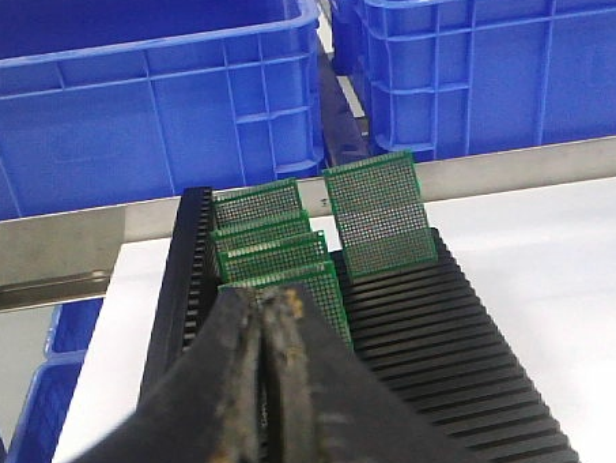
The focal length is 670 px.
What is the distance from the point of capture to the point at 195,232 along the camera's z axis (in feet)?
1.282

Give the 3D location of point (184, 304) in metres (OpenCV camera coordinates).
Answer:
(-0.060, 0.035, 0.323)

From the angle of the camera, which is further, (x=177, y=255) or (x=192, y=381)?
(x=177, y=255)

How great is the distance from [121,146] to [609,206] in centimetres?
40.6

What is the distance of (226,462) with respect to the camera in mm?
69

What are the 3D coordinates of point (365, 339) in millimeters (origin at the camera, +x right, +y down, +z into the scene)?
(32, 61, 391)

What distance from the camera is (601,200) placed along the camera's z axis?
22.64 inches

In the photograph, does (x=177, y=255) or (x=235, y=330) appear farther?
(x=177, y=255)

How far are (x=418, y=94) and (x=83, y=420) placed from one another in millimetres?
364

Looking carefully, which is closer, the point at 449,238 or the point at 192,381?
the point at 192,381

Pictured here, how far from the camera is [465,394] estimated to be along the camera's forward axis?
1.118 feet

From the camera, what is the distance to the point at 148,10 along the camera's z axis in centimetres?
78.2

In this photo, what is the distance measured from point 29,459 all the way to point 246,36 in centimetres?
67.0

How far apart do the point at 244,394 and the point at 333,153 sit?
0.544m

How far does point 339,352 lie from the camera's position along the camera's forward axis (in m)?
0.096

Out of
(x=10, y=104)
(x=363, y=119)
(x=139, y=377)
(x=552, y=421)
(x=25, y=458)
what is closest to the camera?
(x=552, y=421)

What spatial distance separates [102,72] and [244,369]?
468mm

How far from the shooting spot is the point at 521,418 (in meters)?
0.320

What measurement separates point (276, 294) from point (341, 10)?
1.844 feet

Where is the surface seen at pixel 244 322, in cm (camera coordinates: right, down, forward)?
(-1.0, 1.4, 10.8)

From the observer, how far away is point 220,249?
39.6cm

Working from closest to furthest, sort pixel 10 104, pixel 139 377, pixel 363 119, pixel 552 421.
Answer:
1. pixel 552 421
2. pixel 139 377
3. pixel 10 104
4. pixel 363 119

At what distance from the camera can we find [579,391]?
1.258 ft
